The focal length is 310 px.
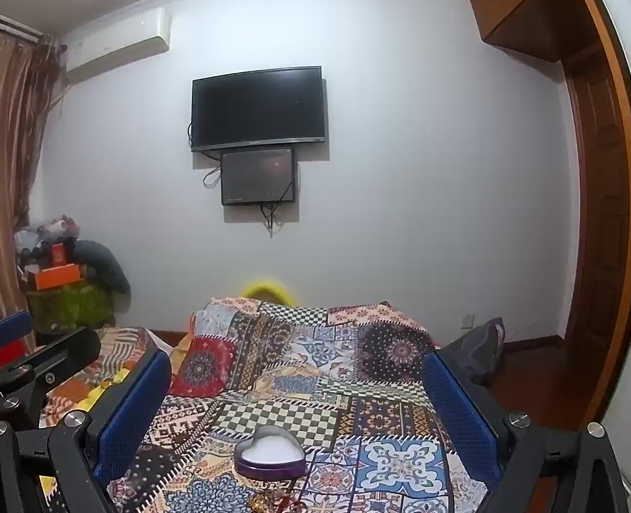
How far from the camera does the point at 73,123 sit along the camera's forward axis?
158.6 cm

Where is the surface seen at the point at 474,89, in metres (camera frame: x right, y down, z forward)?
(0.972, -1.001, 1.516)

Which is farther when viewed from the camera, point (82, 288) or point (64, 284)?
point (82, 288)

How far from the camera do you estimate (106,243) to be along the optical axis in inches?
67.39

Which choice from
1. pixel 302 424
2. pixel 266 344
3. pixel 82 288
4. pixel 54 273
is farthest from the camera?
pixel 82 288

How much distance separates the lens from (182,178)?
1651 millimetres

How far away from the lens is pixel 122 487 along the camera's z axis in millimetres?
278

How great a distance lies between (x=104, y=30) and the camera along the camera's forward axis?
134.8 cm

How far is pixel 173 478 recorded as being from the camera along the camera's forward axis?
1.072 feet

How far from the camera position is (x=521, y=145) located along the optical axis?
1555mm

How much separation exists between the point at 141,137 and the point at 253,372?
1.603 metres

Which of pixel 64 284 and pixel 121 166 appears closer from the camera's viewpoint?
pixel 64 284

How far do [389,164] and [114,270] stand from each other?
5.585ft

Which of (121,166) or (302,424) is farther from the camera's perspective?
(121,166)

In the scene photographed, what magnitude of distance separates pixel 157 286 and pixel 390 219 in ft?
4.698

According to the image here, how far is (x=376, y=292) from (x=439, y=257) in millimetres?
416

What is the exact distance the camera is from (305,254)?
5.605ft

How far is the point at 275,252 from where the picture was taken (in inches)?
67.32

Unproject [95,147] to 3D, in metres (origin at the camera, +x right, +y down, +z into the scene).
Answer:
(-1.440, -0.745, 1.616)

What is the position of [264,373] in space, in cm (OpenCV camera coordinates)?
(-13.0, 30.4, 76.9)

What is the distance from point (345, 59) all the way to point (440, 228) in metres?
1.093

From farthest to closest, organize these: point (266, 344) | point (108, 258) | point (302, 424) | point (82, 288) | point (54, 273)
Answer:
point (108, 258)
point (82, 288)
point (54, 273)
point (266, 344)
point (302, 424)

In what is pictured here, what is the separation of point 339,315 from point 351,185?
827 millimetres
